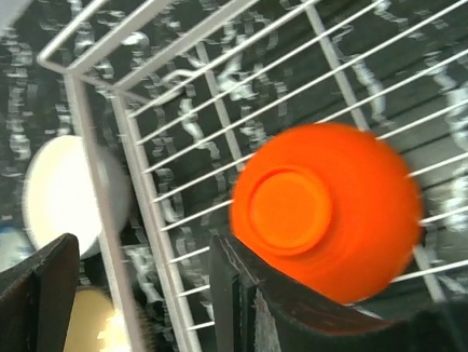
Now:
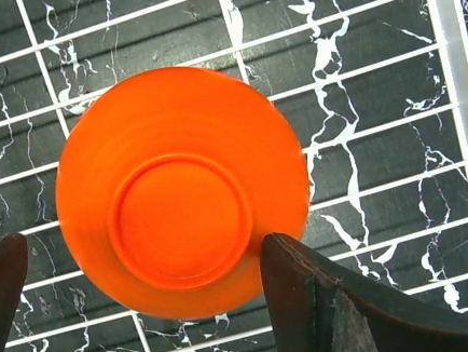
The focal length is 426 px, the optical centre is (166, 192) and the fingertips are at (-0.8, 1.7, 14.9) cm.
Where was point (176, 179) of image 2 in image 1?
[284, 182]
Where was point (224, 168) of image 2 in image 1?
[313, 173]
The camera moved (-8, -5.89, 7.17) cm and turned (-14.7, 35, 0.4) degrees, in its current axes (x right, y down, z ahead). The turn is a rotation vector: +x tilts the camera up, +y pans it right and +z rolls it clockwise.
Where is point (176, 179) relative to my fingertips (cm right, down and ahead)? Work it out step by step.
Same point in image 1: (284, 182)
Lens distortion: small
With the camera's turn undone = (284, 182) rotated by (14.7, -35, -0.4) degrees = (12, 64)
Shift in x = 12 - 176 = -164 px
Pixels from centre = 12 - 166 = -154 px
Depth = (focal length × move right - pixels from centre × move ahead) / shift = (426 × (-8) - (-154) × 7.17) / (-164) = (-3408 - (-1104.18)) / (-164) = -2303.82 / (-164) = 14.0 cm
Right of the camera = (x - centre x) × depth / focal length = (176 - 166) × 14.0 / 426 = 0.3 cm
Down from the camera = (y - centre y) × depth / focal length = (179 - 192) × 14.0 / 426 = -0.4 cm
Offset = (right, down, depth) - fingertips = (0.3, -0.4, 14.0) - (-0.8, 1.7, 14.9) = (1.1, -2.1, -0.9) cm
If I closed now, would that point be between the fingertips? no
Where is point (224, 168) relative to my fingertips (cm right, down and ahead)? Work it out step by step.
Same point in image 1: (313, 173)
Lens distortion: small
With the camera's turn undone = (313, 173) rotated by (14.7, -35, -0.4) degrees = (43, 57)
Shift in x = 43 - 224 = -181 px
Pixels from centre = 43 - 166 = -123 px
Depth = (focal length × move right - pixels from centre × move ahead) / shift = (426 × (-8) - (-123) × 7.17) / (-181) = (-3408 - (-881.91)) / (-181) = -2526.09 / (-181) = 14.0 cm
Right of the camera = (x - centre x) × depth / focal length = (224 - 166) × 14.0 / 426 = 1.9 cm
Down from the camera = (y - centre y) × depth / focal length = (168 - 192) × 14.0 / 426 = -0.8 cm
Offset = (right, down, depth) - fingertips = (1.9, -0.8, 14.0) - (-0.8, 1.7, 14.9) = (2.7, -2.5, -0.9) cm
If I closed now, would that point be between the fingertips? no
